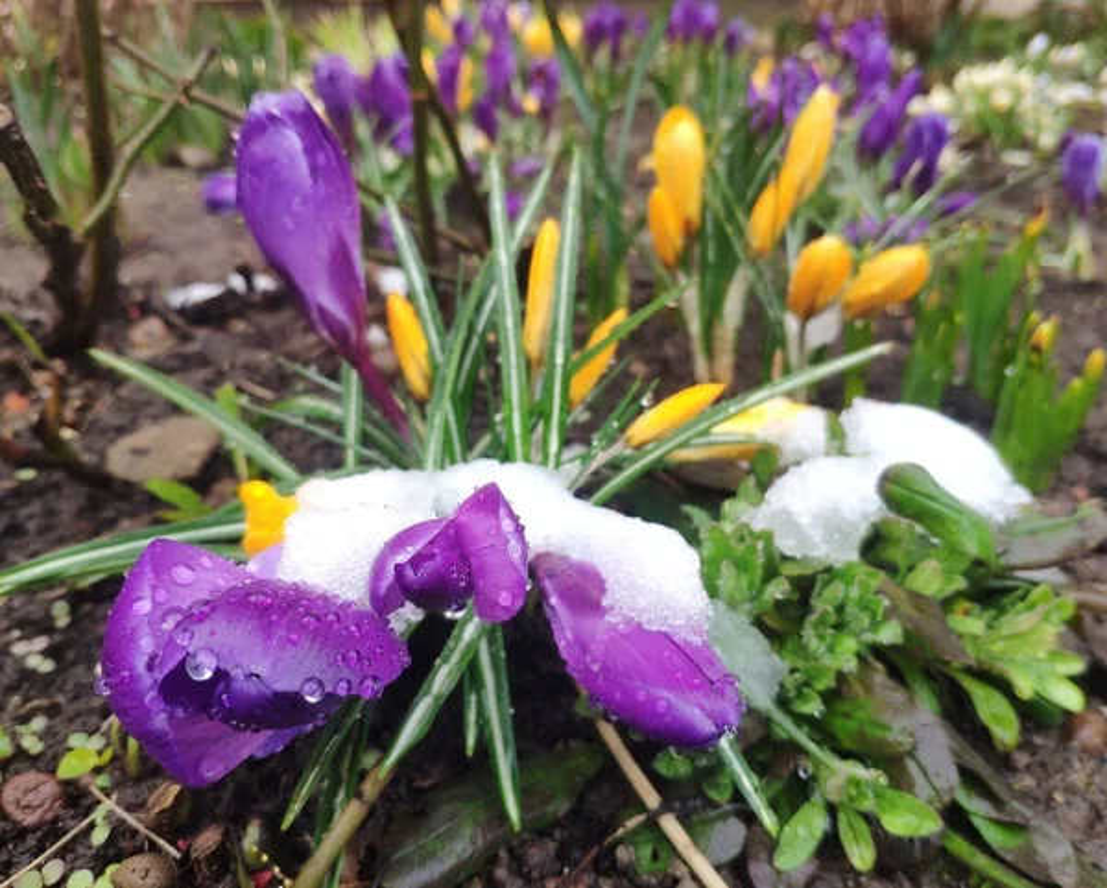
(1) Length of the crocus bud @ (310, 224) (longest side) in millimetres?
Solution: 67 mm
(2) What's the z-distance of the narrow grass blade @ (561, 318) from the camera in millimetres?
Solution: 273 mm
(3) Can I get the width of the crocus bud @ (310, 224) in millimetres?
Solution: 20 mm
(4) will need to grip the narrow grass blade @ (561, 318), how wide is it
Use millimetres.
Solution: 4 mm
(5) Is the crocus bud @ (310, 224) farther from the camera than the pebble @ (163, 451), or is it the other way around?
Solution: the pebble
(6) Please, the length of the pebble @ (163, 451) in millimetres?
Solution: 29 mm
